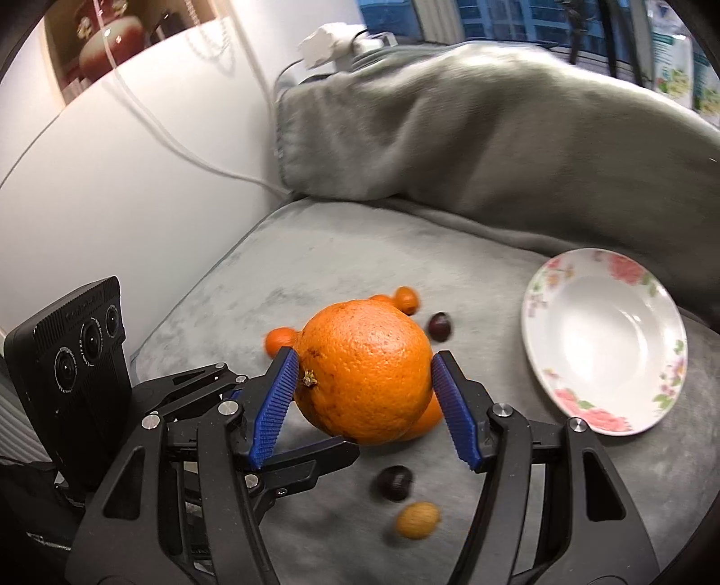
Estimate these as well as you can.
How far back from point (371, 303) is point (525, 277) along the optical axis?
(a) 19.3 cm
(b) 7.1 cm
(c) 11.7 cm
c
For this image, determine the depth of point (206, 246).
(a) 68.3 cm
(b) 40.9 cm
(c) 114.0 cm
b
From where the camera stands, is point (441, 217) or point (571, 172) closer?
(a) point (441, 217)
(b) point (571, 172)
b
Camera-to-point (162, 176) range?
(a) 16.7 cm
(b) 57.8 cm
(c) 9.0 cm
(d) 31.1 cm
d
